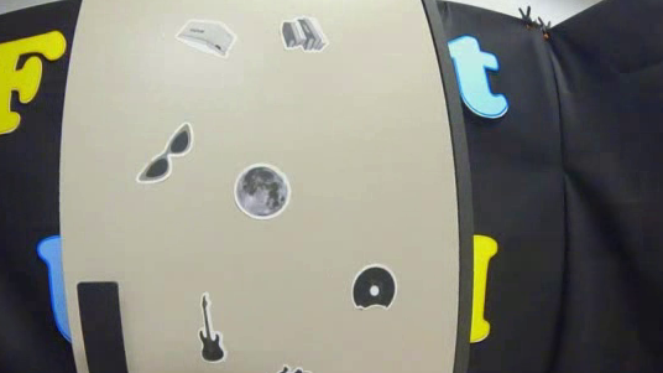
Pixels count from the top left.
> Is point (573, 229) less than 91 centimetres away from where the picture was taken? (Y/N)
Y
> Estimate the camera's range to point (476, 228). Measure in centimeters. A rough figure will do. Tell me briefly.
Roughly 58 centimetres from the viewpoint.
> What's the camera's distance to point (556, 156)? Measure in centimeters. A rough figure will do. Tell me briefly.
About 60 centimetres from the camera.
> How far off is point (502, 265) from whoever took this picture? Measure in centimeters. A rough figure will do. Tell me briefly.
Close to 58 centimetres.
